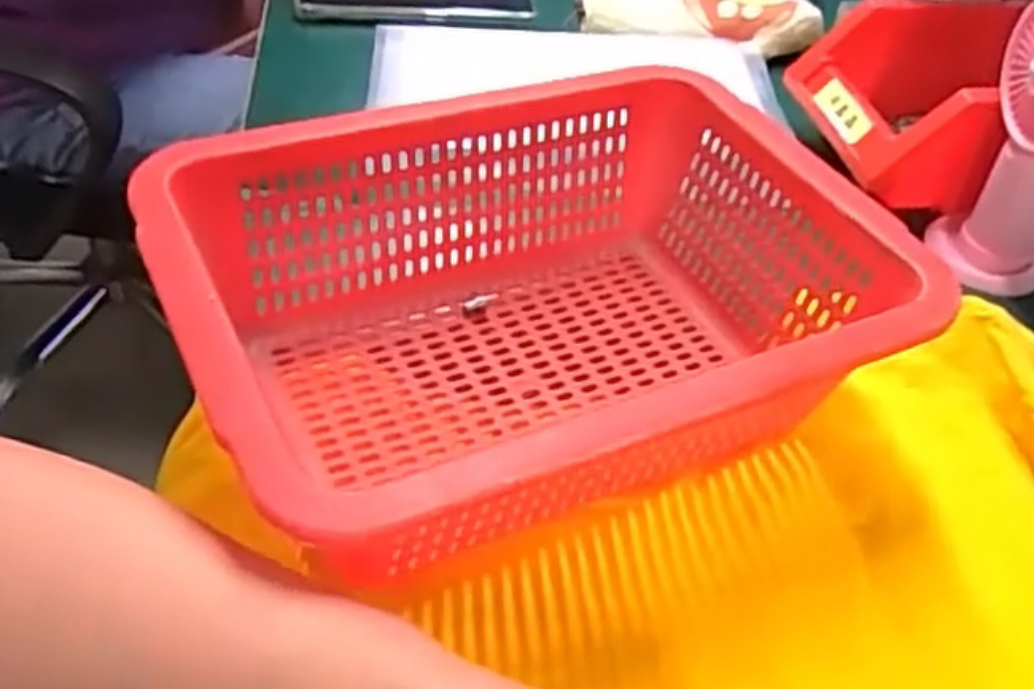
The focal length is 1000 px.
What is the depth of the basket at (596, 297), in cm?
39.4
